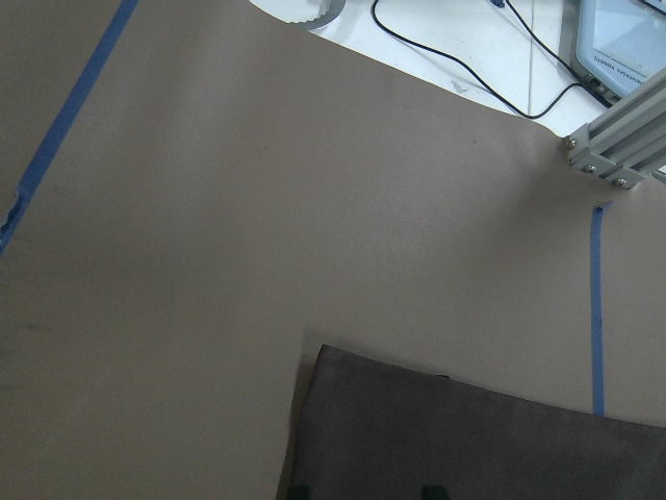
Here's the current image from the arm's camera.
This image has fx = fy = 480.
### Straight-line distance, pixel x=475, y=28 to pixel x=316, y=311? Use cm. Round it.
Roughly 48 cm

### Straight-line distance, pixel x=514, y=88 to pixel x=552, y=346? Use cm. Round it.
Roughly 37 cm

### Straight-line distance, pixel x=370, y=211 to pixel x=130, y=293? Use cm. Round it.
Roughly 17 cm

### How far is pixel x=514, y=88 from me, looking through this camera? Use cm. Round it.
Roughly 59 cm

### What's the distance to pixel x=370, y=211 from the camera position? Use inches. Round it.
Roughly 13 in

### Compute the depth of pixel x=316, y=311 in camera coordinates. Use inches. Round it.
Roughly 12 in

